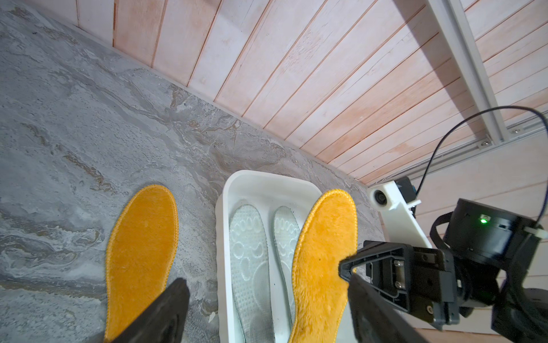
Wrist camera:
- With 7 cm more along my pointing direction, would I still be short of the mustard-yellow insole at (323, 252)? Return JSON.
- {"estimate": true}
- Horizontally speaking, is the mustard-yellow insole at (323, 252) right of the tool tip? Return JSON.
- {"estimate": true}
